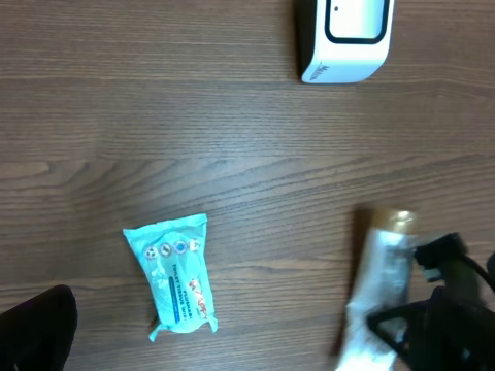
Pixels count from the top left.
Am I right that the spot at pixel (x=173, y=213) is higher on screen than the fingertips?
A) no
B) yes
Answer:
B)
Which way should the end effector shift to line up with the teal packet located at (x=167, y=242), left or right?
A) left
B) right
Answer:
A)
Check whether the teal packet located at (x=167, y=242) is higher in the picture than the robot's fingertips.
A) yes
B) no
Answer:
A)
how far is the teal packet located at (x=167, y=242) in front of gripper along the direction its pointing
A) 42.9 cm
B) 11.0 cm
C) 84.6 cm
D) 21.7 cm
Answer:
D)
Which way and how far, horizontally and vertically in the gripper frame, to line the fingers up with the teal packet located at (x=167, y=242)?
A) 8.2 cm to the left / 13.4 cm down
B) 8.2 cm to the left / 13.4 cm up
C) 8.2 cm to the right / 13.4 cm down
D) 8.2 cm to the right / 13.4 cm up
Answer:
A)
